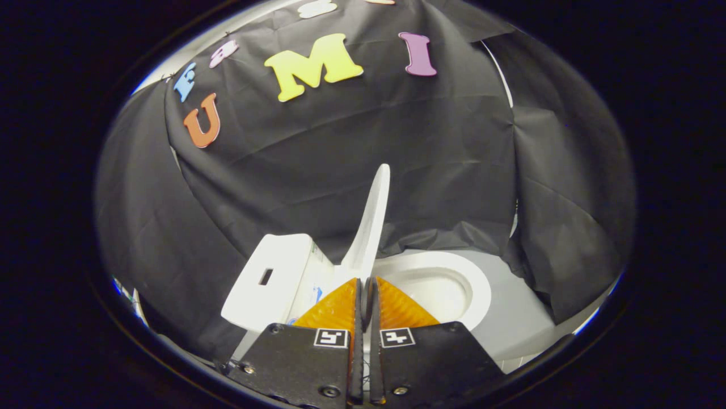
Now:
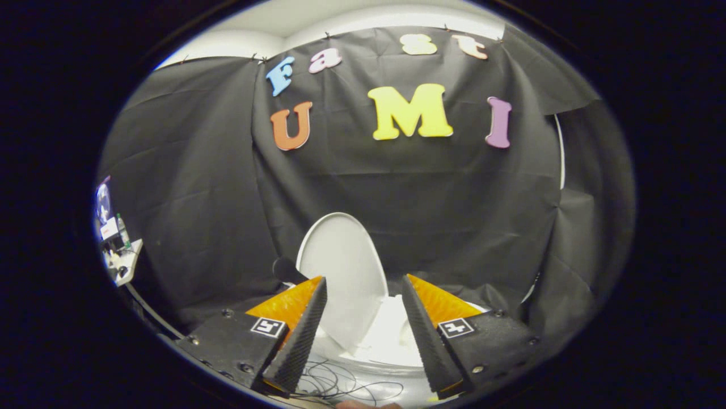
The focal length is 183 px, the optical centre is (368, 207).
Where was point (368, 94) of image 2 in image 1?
[265, 64]
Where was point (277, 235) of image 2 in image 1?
[231, 233]
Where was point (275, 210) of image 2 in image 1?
[220, 208]
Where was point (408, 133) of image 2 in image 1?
[314, 84]
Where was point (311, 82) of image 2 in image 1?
[212, 76]
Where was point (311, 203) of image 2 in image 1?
[245, 189]
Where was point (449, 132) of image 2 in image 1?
[359, 70]
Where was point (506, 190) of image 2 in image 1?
[446, 117]
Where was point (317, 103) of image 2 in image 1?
[221, 91]
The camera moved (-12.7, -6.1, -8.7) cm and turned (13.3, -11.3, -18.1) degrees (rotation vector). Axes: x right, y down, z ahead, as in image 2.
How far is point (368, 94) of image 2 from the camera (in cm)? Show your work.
Same point in image 1: (265, 64)
Lens distortion: too large to triangulate
Estimated depth ≈ 77.5 cm
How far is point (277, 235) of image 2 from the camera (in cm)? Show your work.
Same point in image 1: (231, 233)
Lens distortion: too large to triangulate
Estimated depth ≈ 127.4 cm
